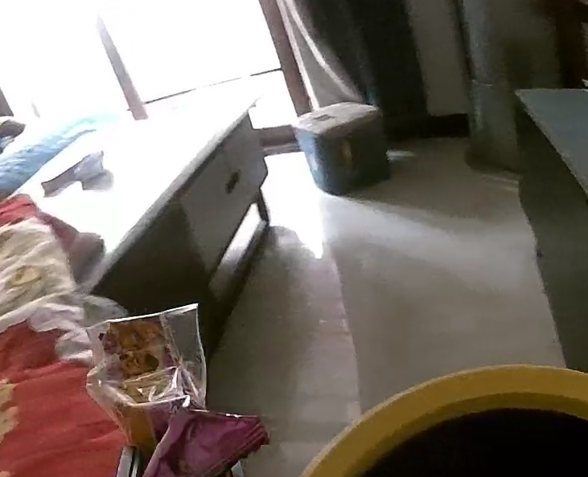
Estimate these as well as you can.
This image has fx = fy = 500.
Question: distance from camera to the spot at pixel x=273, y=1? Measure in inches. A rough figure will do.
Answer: Approx. 78 in.

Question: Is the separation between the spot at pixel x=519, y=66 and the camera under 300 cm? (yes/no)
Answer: Yes.

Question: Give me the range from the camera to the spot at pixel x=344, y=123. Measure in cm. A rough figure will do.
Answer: Approx. 163 cm.

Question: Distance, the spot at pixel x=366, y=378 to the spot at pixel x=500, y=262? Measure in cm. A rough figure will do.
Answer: Approx. 51 cm.

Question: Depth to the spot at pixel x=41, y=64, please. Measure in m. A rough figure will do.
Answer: Approx. 2.31 m.

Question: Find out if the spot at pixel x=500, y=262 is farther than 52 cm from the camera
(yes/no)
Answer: Yes.

